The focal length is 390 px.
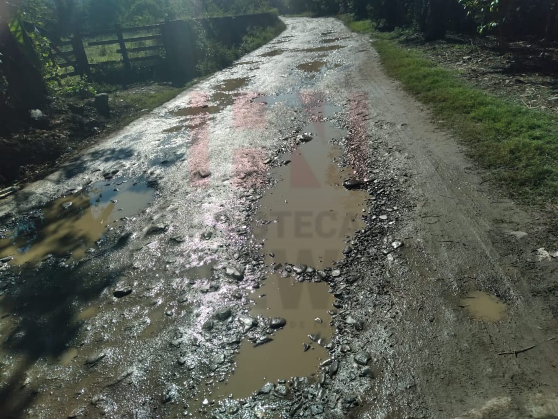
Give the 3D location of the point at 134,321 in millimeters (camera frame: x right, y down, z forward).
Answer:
(-1322, 1021, 3566)

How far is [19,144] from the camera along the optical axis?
7.95 m

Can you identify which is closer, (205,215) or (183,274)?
(183,274)

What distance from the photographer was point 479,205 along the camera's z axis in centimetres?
445

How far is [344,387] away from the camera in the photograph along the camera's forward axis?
2740mm

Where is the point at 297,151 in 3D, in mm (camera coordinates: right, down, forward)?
(320, -1014, 6785)

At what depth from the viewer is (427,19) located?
15203 millimetres

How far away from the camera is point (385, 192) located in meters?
5.05

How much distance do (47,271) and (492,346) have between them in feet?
14.8

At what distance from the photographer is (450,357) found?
283cm

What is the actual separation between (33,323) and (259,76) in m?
11.2

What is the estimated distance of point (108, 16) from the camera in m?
31.9

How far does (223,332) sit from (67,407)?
4.12ft

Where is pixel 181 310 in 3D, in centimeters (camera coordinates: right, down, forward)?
(-90, 93, 361)

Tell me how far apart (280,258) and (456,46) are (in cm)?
1240

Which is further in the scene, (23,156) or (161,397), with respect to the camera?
(23,156)

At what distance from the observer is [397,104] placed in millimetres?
8328

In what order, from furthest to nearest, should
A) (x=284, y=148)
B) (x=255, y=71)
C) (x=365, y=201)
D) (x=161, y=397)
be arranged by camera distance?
(x=255, y=71) > (x=284, y=148) > (x=365, y=201) > (x=161, y=397)

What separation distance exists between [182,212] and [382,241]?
8.58ft

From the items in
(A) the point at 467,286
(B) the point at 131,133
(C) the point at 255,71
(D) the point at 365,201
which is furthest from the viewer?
(C) the point at 255,71

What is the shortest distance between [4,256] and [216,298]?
308 centimetres

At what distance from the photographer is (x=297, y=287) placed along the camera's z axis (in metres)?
3.73

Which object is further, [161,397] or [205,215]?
[205,215]
